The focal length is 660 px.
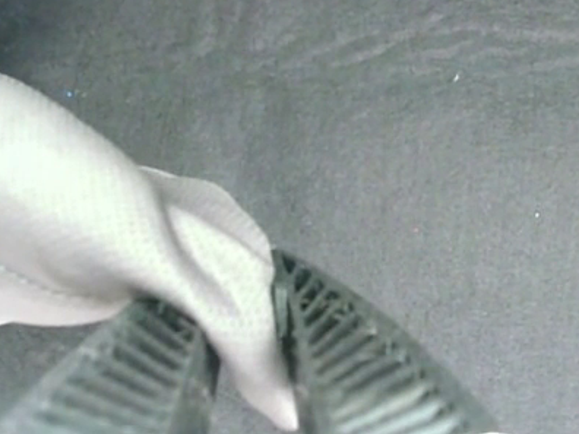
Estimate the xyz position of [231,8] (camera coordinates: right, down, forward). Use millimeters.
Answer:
(-20, -74, 230)

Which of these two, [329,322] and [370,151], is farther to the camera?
[370,151]

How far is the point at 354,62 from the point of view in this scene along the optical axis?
0.780 ft

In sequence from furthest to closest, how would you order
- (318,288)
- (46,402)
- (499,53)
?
1. (499,53)
2. (318,288)
3. (46,402)

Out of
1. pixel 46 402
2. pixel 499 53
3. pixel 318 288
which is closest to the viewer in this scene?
pixel 46 402

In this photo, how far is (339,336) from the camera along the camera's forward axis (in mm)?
102

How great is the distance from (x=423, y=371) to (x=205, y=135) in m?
0.165

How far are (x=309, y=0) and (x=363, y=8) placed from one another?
20 millimetres

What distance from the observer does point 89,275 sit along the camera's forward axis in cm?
10.9

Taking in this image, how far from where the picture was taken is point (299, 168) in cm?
24.9

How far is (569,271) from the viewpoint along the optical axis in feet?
0.874

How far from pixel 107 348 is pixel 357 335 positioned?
0.037 meters

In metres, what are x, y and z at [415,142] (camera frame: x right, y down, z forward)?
(0.047, -0.028, 0.248)

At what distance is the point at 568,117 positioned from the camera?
248 millimetres

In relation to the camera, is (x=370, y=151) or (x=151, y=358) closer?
(x=151, y=358)

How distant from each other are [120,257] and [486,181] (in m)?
0.181

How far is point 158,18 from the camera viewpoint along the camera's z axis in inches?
9.05

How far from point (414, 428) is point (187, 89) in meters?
0.176

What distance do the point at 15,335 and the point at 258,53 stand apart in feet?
0.477

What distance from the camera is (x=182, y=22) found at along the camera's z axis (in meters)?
0.231

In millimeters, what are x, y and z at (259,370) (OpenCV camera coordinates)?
(-5, 25, 112)

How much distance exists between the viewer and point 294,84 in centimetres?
23.9

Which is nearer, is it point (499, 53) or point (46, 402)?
point (46, 402)
